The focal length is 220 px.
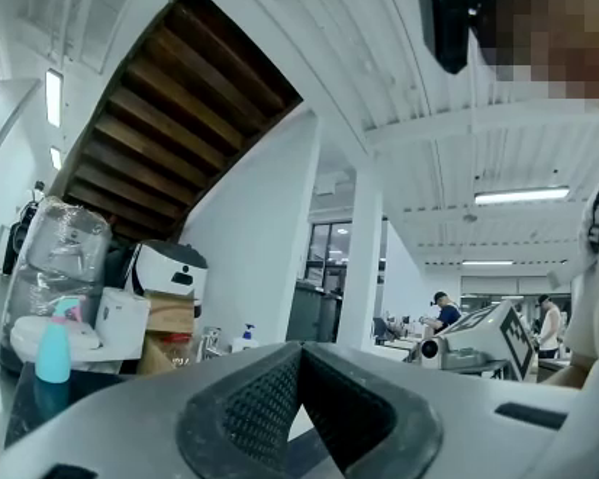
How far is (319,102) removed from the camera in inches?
61.43

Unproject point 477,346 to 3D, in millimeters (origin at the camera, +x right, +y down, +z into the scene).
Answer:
(149, 89, 144)

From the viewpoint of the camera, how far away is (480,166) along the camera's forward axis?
80.45 inches

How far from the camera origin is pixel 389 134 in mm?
1921

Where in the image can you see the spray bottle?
(52,357)

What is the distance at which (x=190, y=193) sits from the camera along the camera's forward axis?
2164 millimetres

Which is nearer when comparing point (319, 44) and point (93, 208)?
point (319, 44)

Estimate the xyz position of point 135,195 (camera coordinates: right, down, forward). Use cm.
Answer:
(-165.7, -44.8, 188.5)

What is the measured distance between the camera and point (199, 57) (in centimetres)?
125.1

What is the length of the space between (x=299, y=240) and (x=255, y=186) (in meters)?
0.732

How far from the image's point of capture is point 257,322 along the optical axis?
1.331m

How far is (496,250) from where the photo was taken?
12.297 ft

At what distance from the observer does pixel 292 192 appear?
1561 millimetres

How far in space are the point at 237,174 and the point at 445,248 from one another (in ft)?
15.281

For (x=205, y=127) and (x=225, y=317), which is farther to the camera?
(x=205, y=127)

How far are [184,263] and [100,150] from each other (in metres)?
1.317

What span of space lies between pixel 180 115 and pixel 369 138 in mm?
1766

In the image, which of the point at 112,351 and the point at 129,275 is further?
the point at 129,275
